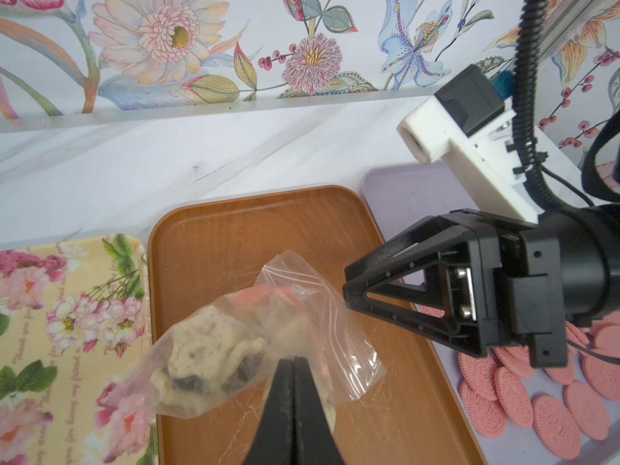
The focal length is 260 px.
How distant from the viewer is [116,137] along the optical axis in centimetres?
27.2

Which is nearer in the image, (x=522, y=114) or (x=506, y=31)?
(x=522, y=114)

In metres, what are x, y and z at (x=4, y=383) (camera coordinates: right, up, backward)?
(-0.203, -0.094, -0.162)

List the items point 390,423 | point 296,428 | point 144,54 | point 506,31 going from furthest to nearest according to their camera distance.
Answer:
point 506,31
point 144,54
point 390,423
point 296,428

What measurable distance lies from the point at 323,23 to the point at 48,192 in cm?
35.1

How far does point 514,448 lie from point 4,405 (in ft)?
1.24

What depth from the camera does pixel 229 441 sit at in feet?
0.60

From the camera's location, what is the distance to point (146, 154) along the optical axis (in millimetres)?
272

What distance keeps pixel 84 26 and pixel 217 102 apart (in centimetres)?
14.8

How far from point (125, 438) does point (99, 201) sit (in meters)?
0.19

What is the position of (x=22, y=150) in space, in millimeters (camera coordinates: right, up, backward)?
(-285, 76, -239)

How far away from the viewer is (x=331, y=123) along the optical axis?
0.37 meters

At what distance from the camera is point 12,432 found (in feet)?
0.51

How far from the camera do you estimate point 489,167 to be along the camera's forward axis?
0.15m

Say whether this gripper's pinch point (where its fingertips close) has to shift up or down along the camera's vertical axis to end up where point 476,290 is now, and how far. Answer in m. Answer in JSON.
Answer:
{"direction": "up", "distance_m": 0.021}

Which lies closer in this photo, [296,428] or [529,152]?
[296,428]

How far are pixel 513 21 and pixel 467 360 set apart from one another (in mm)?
541

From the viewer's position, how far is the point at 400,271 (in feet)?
0.52

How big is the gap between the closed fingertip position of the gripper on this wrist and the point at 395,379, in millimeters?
169

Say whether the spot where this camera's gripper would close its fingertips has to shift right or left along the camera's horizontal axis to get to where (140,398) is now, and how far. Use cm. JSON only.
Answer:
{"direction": "left", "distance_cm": 11.3}

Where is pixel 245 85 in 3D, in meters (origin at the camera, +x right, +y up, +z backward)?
(-0.089, 0.189, -0.348)

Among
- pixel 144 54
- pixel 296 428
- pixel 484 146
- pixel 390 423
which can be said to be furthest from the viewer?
pixel 144 54

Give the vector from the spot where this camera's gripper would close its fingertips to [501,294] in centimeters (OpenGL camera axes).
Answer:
(9.9, 2.0, -3.8)

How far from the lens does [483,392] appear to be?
0.771 ft

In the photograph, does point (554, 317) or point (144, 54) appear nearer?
point (554, 317)

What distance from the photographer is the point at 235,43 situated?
0.30 meters

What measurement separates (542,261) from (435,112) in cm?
8.5
